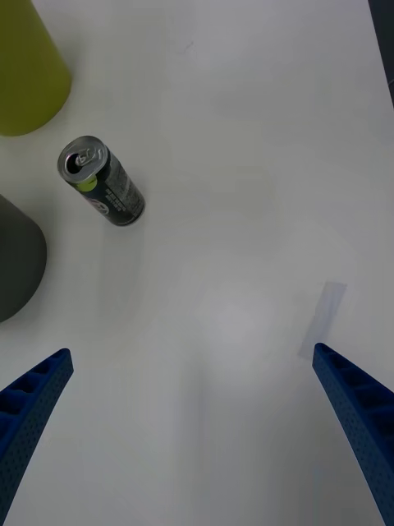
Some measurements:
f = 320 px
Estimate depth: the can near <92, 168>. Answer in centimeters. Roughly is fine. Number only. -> 30
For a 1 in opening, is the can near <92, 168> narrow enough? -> nope
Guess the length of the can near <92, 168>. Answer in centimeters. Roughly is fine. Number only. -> 11
